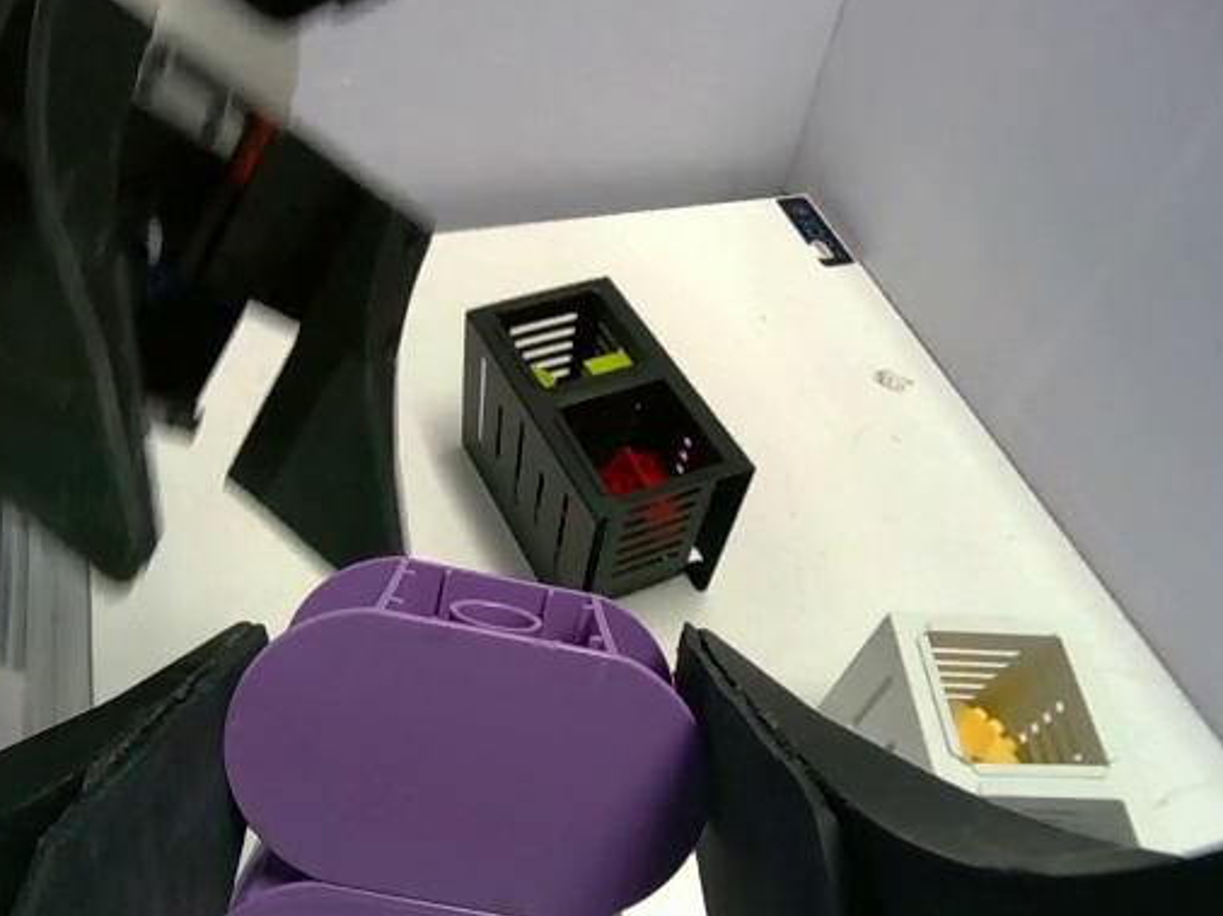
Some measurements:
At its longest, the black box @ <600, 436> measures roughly 244 mm.
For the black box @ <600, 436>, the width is 156 mm.
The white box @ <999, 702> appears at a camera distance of 543 mm.
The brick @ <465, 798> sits 121 mm from the camera.
